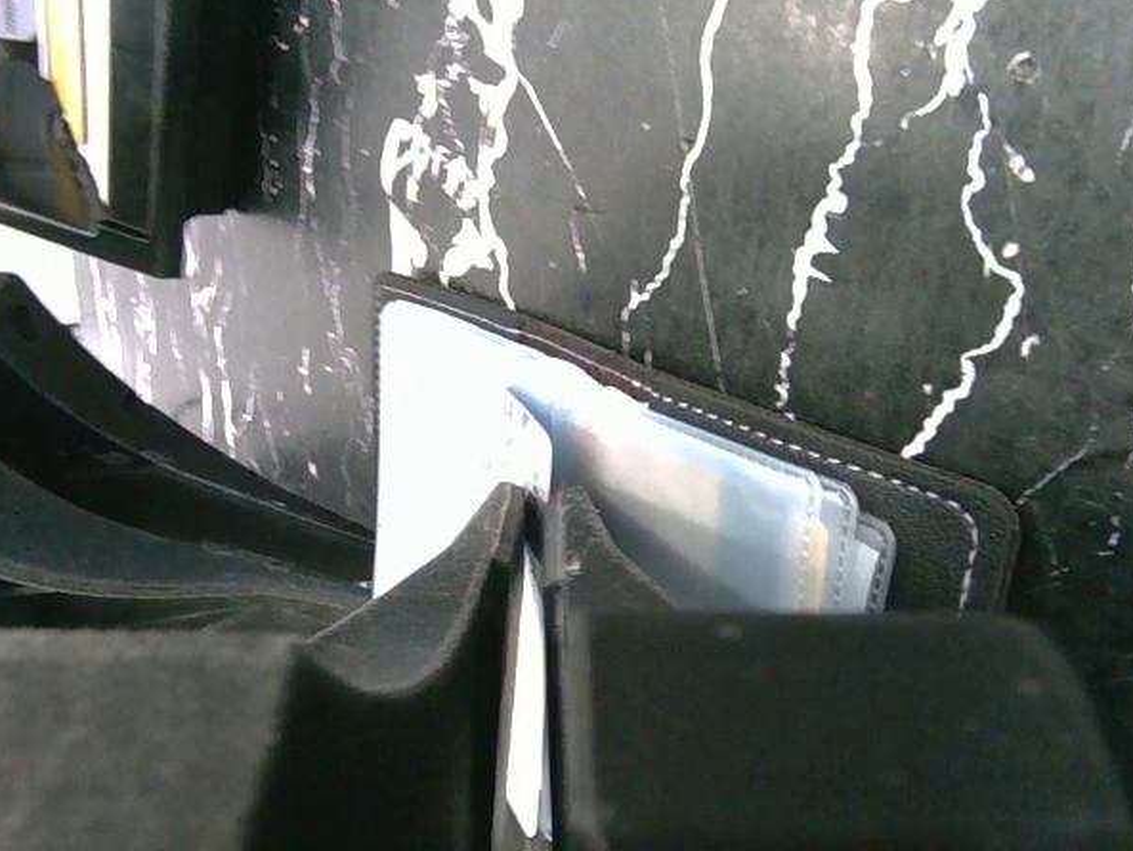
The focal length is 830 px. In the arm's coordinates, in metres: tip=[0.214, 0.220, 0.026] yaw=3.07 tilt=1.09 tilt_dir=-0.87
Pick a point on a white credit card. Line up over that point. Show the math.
White credit card: pixel (12, 4)
Spot straight below the gripper: (544, 496)
Offset right in the image ~ -0.297 m
Offset up in the image ~ 0.140 m
Image right, in the arm's axes = (cos(yaw), sin(yaw)) = (cos(3.07), sin(3.07)) = (-0.997, 0.072)
Image up, in the arm's axes = (-sin(yaw), cos(yaw)) = (-0.072, -0.997)
Move = offset right * image right + offset up * image up = -0.297 * (-0.997, 0.072) + 0.140 * (-0.072, -0.997) = (0.286, -0.161) m
Target = tip + move = (0.214, 0.220) + (0.286, -0.161) = (0.500, 0.059) m
Distance to move = sqrt(0.286**2 + (-0.161)**2) = 0.328 m
Lined up before moving (within 0.02 m)? 0.328 >= 0.02, so no
